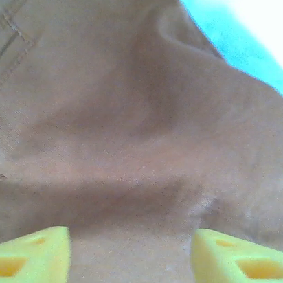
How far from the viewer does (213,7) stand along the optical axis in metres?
0.188

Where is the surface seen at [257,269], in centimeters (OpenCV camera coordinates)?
(3.1, 3.5, 7.4)

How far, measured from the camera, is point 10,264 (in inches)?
2.78

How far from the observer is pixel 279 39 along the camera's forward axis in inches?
8.04

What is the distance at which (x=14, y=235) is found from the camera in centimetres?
14.4

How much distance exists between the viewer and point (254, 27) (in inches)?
7.78

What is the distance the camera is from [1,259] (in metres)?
0.070

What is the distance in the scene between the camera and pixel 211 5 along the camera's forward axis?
187mm

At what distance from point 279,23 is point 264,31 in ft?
0.048

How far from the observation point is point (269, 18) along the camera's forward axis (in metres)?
0.200

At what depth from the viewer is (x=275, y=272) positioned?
7.1cm

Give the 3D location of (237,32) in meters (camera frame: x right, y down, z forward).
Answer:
(0.068, -0.077, 0.195)

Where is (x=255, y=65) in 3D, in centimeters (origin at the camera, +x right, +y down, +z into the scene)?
(8.4, -5.6, 20.1)
